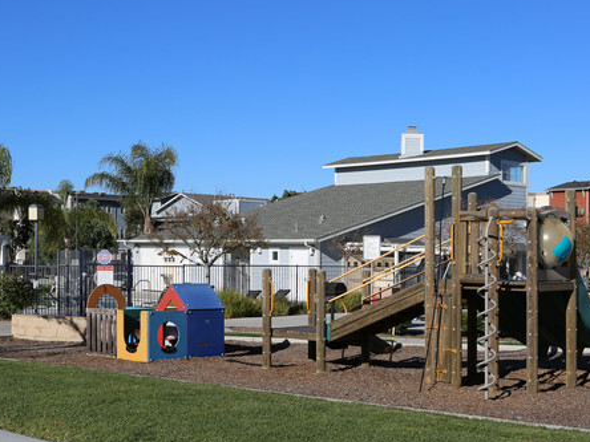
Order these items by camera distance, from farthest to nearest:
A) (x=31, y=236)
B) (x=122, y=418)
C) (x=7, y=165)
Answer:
(x=31, y=236) → (x=7, y=165) → (x=122, y=418)

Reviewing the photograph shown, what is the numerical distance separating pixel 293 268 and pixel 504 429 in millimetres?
28060

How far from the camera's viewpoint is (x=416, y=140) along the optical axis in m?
47.0

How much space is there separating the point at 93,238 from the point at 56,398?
5729 cm

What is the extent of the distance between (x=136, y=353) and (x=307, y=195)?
3145 cm

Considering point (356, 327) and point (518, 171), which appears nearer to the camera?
point (356, 327)

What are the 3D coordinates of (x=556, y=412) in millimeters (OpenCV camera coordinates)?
(3290, 2412, 10973)

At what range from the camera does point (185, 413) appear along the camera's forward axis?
1025 cm

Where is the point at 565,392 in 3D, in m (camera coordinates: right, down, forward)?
(3.96, 2.51, 12.74)

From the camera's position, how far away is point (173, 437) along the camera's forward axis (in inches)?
350

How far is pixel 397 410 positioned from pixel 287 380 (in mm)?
3743

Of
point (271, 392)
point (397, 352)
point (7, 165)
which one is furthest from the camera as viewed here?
point (7, 165)

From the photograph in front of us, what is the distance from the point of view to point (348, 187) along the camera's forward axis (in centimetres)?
4803

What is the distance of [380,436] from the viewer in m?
8.91

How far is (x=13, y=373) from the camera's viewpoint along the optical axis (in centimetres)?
1409

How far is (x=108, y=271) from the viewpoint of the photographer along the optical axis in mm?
20379

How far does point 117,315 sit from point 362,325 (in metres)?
5.25

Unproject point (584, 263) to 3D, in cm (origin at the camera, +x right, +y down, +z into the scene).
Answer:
(1366, 201, 4116)

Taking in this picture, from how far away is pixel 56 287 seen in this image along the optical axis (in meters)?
27.8

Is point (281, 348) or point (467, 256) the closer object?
point (467, 256)

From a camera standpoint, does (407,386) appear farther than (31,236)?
No

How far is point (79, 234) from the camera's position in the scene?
2620 inches

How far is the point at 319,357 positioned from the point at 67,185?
62.9 meters
